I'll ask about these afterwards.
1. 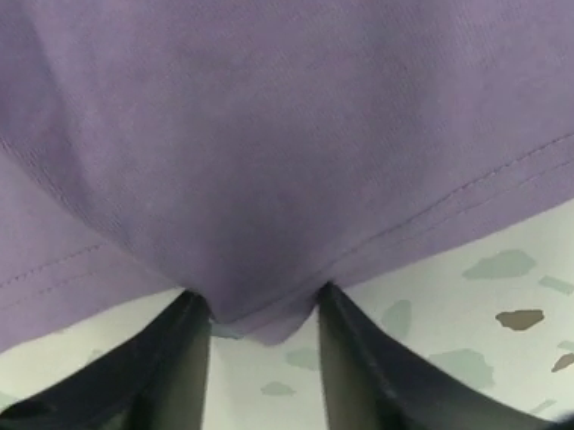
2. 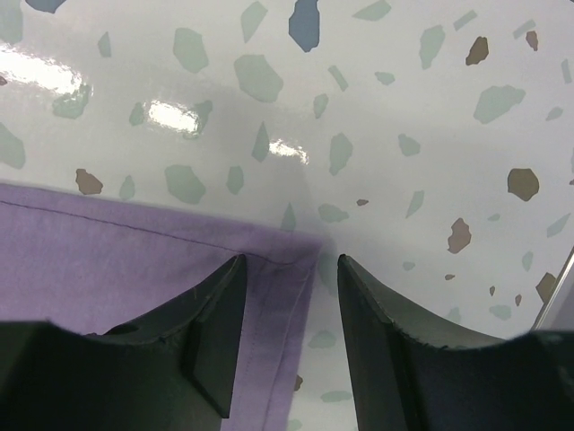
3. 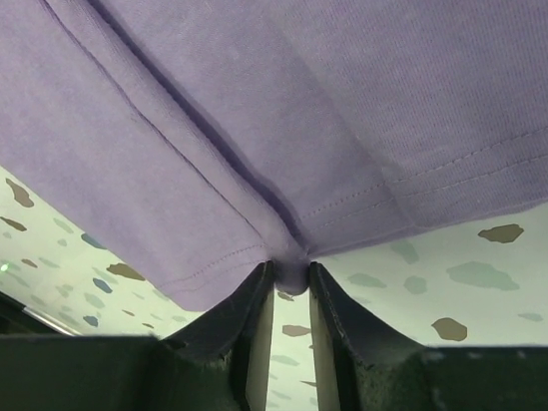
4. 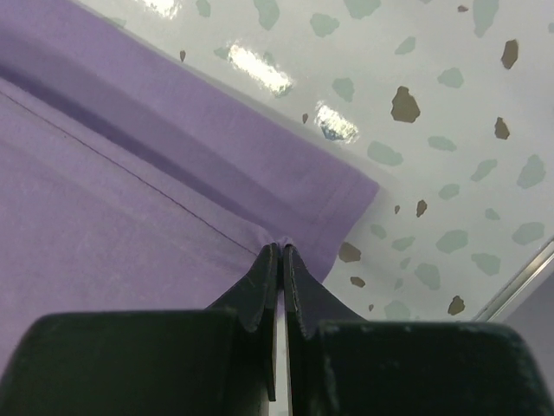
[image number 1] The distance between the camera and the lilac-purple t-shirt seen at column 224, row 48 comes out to 4 in.
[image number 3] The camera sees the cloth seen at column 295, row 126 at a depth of 5 in.
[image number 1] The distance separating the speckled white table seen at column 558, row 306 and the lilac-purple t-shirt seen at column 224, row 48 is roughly 4 in.
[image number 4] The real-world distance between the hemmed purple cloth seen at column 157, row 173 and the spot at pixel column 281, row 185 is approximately 3 in.
